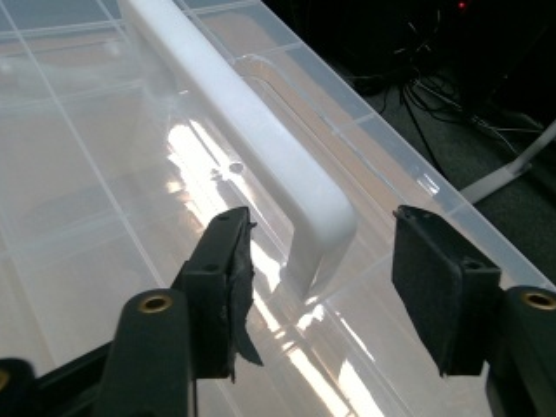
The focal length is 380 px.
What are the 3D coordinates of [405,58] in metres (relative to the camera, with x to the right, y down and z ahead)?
(0.557, -0.654, 1.616)

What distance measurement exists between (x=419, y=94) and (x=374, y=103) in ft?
0.898

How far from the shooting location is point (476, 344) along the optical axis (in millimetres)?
75

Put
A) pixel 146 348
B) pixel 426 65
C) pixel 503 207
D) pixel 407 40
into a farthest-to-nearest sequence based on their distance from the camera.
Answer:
pixel 426 65, pixel 407 40, pixel 503 207, pixel 146 348

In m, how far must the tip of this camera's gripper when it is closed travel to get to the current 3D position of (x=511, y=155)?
1.809

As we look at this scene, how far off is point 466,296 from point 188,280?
0.054 m

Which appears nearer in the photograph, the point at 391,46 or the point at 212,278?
the point at 212,278

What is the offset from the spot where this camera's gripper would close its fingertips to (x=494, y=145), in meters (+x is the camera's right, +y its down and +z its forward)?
(0.938, -0.285, 1.505)

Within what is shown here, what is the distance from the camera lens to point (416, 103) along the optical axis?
5.475ft

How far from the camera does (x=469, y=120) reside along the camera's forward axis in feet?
5.440

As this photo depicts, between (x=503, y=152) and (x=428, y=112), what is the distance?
363 millimetres

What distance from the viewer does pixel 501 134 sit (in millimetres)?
1660

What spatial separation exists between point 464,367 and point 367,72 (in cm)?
170.0

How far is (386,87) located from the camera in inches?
65.73

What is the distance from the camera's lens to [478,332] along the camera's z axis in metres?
0.074

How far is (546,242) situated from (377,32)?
102.3cm

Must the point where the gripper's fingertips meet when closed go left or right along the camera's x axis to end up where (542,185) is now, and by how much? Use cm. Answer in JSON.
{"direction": "right", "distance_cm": 109.7}

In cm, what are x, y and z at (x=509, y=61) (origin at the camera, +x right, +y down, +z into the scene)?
(94.6, -59.9, 149.4)

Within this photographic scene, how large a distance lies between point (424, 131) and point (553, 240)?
638 mm

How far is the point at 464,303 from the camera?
0.072m

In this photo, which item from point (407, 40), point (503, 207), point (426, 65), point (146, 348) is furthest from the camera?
point (426, 65)

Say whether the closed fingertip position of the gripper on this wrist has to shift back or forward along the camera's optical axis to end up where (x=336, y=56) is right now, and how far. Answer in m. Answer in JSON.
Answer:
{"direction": "forward", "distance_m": 1.575}

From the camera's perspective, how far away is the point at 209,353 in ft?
0.251

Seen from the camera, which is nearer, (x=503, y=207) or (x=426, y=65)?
(x=503, y=207)

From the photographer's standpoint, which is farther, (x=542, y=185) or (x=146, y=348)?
(x=542, y=185)

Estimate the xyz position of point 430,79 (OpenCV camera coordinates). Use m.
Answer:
(0.739, -0.628, 1.799)

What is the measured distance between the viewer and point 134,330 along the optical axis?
0.062m
